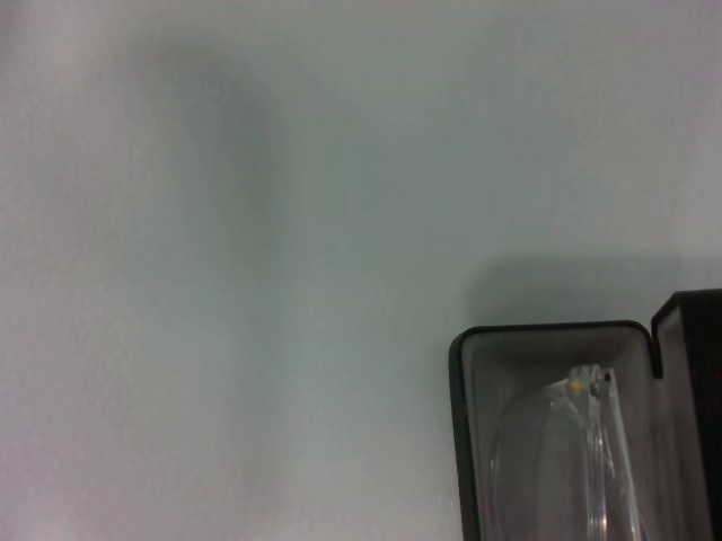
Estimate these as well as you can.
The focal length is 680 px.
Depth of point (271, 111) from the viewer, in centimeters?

25.3 cm, roughly.

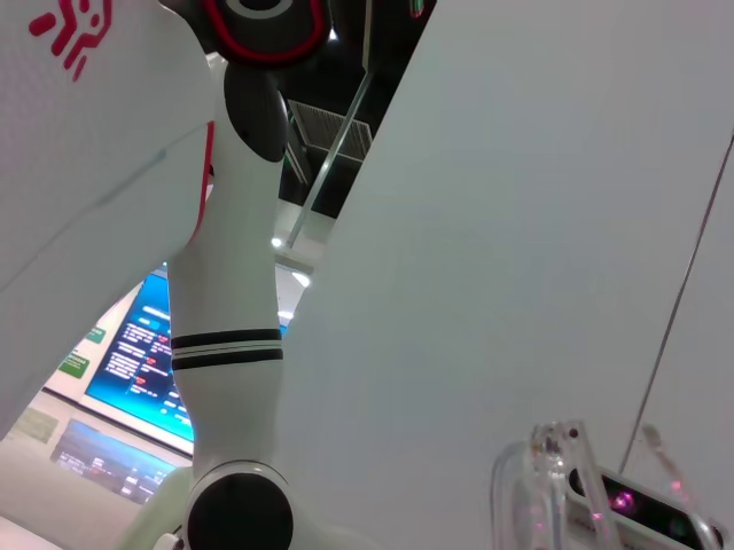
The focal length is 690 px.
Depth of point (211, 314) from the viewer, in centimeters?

43.0 cm, roughly.

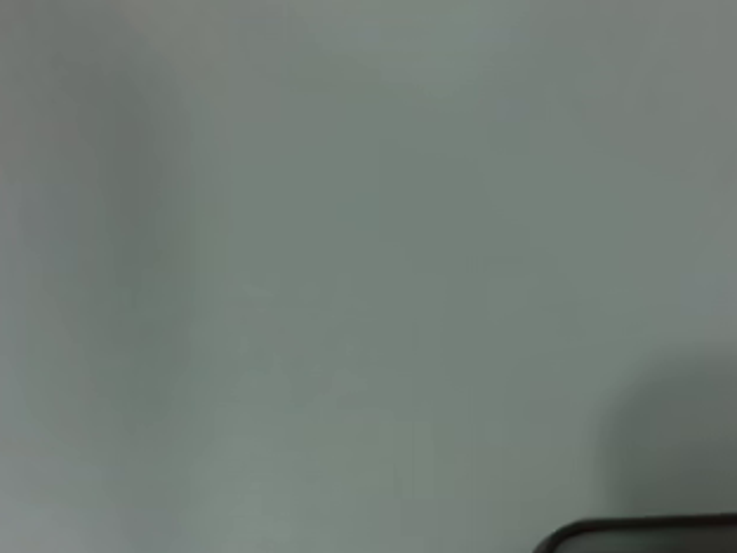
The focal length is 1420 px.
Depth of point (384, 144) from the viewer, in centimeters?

26.3 cm, roughly.

